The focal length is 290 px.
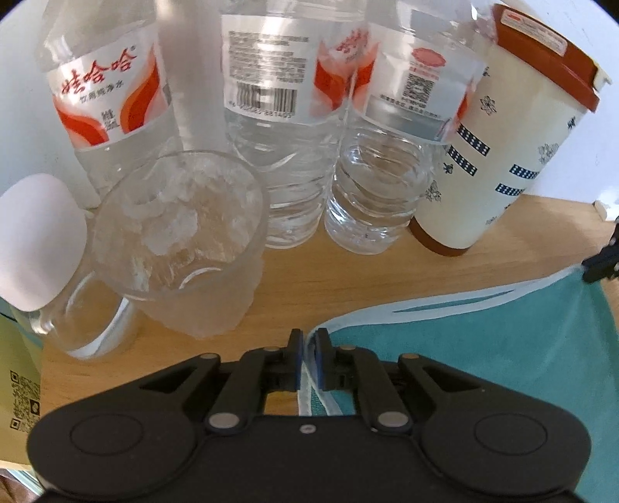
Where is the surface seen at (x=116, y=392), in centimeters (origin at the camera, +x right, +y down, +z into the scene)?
(-5.0, 3.3, 5.8)

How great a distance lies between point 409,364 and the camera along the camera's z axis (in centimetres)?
8.4

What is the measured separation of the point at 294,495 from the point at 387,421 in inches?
1.02

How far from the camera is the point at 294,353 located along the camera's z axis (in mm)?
102

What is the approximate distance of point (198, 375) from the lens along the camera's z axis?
0.07 meters

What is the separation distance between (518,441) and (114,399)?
0.10 m

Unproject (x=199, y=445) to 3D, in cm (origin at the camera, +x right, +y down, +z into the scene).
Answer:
(-2.2, 3.6, 4.7)

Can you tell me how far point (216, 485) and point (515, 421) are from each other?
0.07 meters

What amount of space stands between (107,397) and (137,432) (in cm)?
1.7

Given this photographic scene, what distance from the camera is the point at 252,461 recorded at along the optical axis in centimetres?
4.6

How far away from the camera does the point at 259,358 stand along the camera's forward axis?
0.09 m

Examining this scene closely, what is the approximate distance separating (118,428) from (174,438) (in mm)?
15

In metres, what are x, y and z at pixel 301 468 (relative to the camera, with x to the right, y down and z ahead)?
(-0.002, 0.038, 0.045)

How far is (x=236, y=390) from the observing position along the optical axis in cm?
6.8

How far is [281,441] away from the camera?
0.164ft

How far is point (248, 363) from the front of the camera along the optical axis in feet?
0.28

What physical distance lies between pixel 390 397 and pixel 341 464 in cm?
2.5

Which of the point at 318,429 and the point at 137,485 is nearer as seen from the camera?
the point at 137,485

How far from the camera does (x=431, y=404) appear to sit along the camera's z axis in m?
0.06
